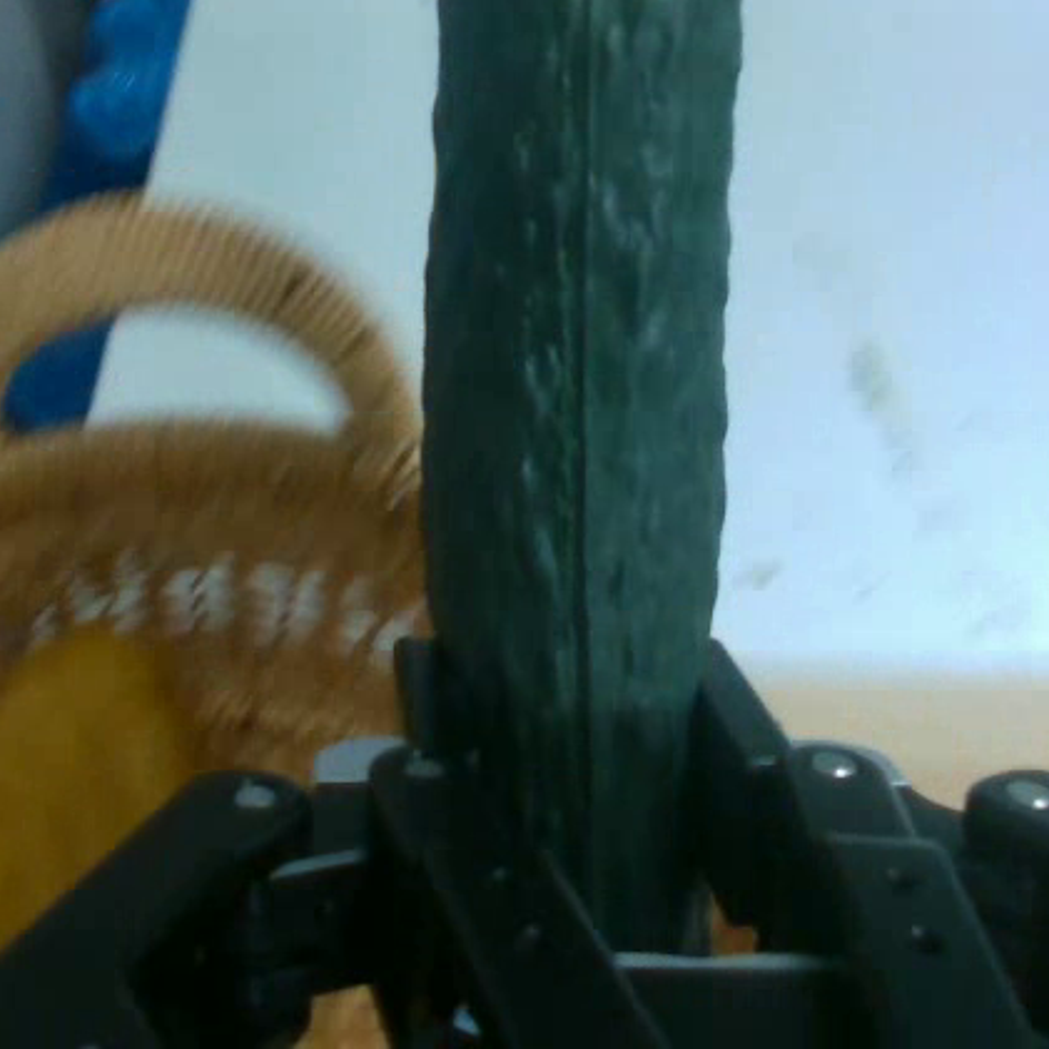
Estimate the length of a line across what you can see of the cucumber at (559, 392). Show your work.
Physical size ≈ 2.9 cm
Opposite edges: (423, 387), (725, 400)
Size in pixels = √((725 - 423)² + (400 - 387)²) = 302 px
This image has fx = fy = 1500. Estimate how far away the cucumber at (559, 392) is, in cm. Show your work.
Distance from the camera = focal length × physical size / size in pixels = 1500 × 2.9 / 302 = 14.4 cm
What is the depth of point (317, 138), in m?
0.457
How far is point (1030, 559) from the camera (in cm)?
37.5
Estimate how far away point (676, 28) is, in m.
0.135
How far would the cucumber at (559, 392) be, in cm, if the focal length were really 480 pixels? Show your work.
Distance from the camera = focal length × physical size / size in pixels = 480 × 2.9 / 302 = 4.6 cm
